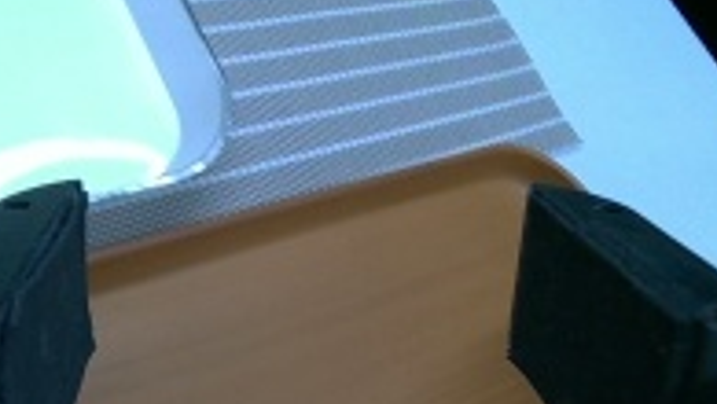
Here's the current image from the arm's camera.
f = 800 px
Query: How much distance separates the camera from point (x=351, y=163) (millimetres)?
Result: 257
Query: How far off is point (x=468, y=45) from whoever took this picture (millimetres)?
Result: 325
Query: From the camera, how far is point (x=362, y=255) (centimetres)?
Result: 23.8
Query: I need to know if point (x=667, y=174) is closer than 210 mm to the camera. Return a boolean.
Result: False
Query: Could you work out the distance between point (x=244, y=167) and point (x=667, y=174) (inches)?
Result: 8.0
